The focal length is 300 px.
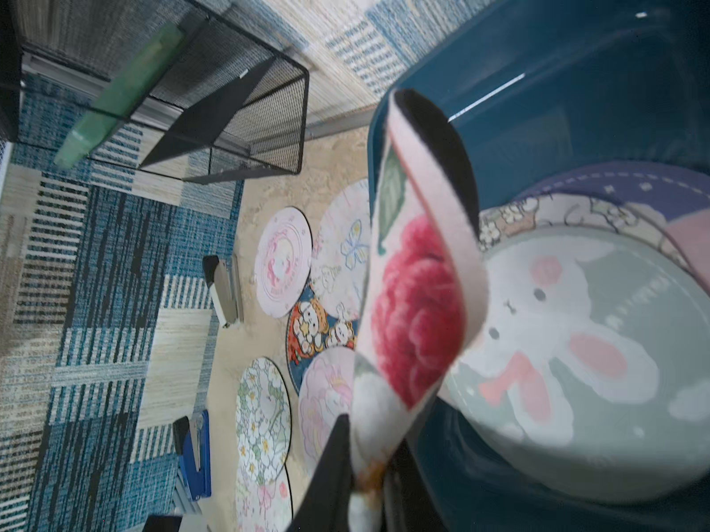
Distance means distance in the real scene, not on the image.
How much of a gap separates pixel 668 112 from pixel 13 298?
877 mm

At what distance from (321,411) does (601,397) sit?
314 millimetres

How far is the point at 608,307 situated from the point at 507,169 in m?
0.14

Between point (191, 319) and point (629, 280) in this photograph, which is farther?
point (191, 319)

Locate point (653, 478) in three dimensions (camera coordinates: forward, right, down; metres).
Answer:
(0.177, 0.184, 0.122)

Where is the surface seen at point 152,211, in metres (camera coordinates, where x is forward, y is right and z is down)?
(0.645, -0.424, -0.107)

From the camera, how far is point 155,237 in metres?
0.65

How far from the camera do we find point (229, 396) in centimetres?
60.7

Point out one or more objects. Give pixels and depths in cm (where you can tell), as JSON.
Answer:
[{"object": "bent rose-print coaster", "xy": [416, 294]}, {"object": "blue stapler", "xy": [195, 451], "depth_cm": 63.0}]

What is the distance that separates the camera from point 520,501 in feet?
0.70

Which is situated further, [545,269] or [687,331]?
[545,269]

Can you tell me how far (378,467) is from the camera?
0.08m

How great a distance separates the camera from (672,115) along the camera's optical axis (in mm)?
195

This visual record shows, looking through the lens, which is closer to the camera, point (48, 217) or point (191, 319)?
point (48, 217)

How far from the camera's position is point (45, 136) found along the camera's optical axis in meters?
0.53

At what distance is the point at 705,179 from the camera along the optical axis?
0.580 feet

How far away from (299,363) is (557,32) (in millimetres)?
458

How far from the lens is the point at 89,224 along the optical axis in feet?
1.90
